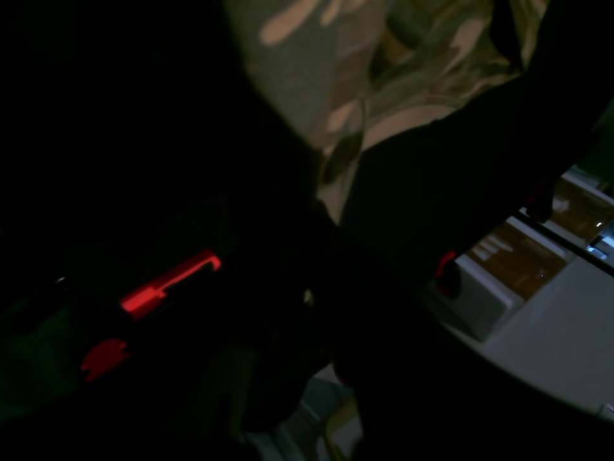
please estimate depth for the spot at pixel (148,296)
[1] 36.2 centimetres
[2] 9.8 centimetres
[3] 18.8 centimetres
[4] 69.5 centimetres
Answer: 3
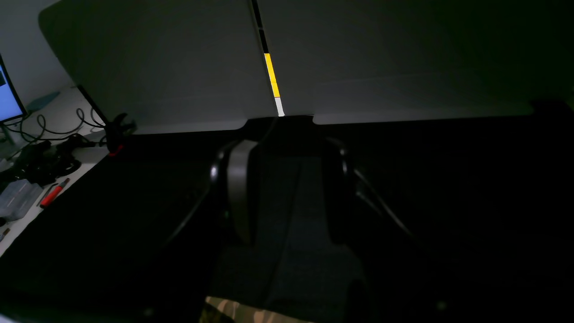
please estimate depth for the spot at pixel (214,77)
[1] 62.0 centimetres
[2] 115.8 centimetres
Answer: 1
